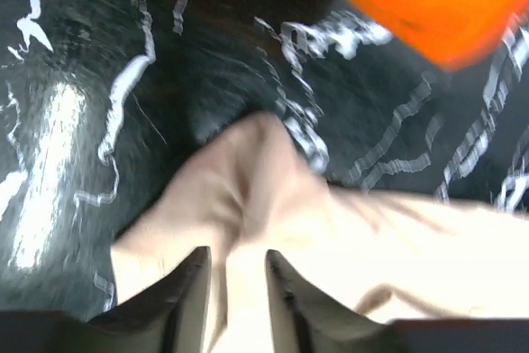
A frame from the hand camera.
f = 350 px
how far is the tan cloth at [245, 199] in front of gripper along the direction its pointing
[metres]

0.036 metres

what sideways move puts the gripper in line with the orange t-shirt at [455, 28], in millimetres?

61 millimetres right

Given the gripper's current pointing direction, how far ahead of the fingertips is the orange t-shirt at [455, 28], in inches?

0.7 inches

